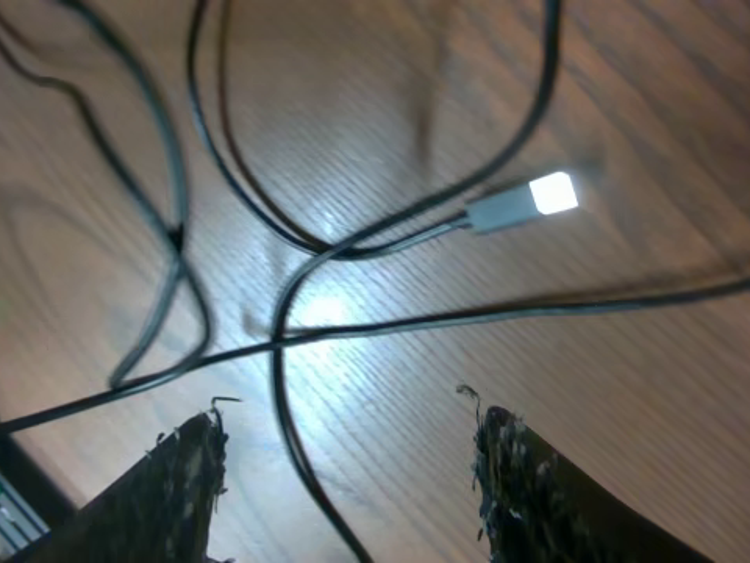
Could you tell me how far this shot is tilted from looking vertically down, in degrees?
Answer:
23°.
